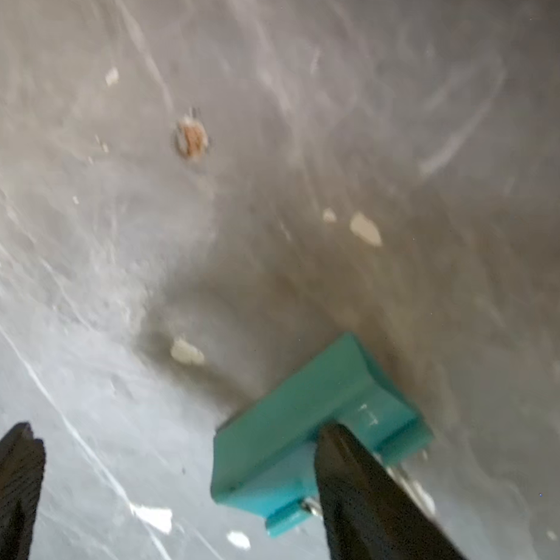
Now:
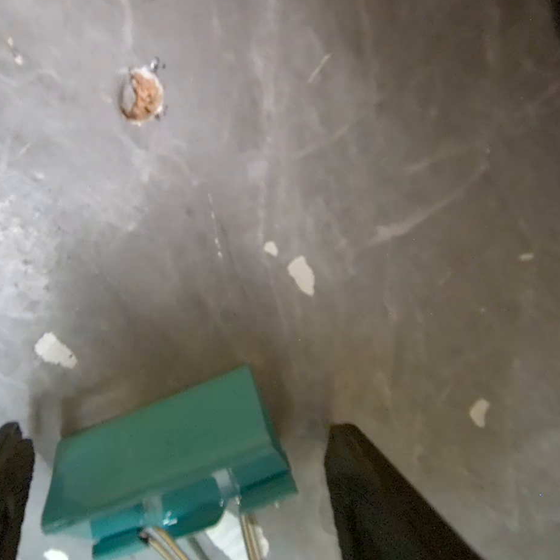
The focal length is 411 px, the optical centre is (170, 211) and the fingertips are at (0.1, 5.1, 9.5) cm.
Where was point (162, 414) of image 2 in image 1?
[285, 385]
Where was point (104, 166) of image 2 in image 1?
[180, 198]
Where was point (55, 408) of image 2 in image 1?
[200, 401]
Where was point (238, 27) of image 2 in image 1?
[242, 61]
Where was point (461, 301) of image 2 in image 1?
[539, 203]
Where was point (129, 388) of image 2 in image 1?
[255, 370]
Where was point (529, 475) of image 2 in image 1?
out of view
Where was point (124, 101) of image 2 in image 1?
[180, 147]
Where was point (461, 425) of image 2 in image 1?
out of view
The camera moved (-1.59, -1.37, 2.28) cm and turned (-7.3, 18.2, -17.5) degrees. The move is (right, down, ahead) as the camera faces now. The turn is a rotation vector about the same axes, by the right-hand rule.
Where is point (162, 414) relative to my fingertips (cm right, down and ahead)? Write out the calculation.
Same point in image 1: (285, 385)
Lens distortion: small
Corrected for the turn = (285, 385) rotated by (7.3, -18.2, 17.5) degrees = (105, 329)
Parallax in y = 329 - 414 = -85 px
Pixels from centre = 329 - 211 = 118 px
Depth = (focal length · move down - pixels from centre · move ahead) / parallax = (411 · (-1.37) - 118 · 2.28) / (-85) = (-563.07 - 269.04) / (-85) = -832.11 / (-85) = 9.8 cm
Right of the camera ≈ -0.2 cm
Down from the camera ≈ 4.5 cm
From the fingertips = (right, down, depth) - fingertips = (-0.2, 4.5, 9.8) - (0.1, 5.1, 9.5) = (-0.3, -0.6, 0.3) cm
Between the fingers? yes
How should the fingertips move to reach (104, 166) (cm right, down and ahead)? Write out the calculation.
Same point in image 1: (180, 198)
Lens distortion: small
Corrected for the turn = (180, 198) rotated by (7.3, -18.2, 17.5) degrees = (59, 127)
Parallax in x = 59 - 104 = -45 px
Pixels from centre = 59 - 170 = -111 px
Depth = (focal length · move right - pixels from centre · move ahead) / parallax = (411 · (-1.59) - (-111) · 2.28) / (-45) = (-653.49 - (-253.08)) / (-45) = -400.41 / (-45) = 8.9 cm
Right of the camera = (x - centre x) · depth / focal length = (104 - 170) · 8.9 / 411 = -1.4 cm
Down from the camera = (y - centre y) · depth / focal length = (166 - 211) · 8.9 / 411 = -1.0 cm
From the fingertips = (right, down, depth) - fingertips = (-1.4, -1.0, 8.9) - (0.1, 5.1, 9.5) = (-1.5, -6.1, -0.6) cm
Between the fingers? no
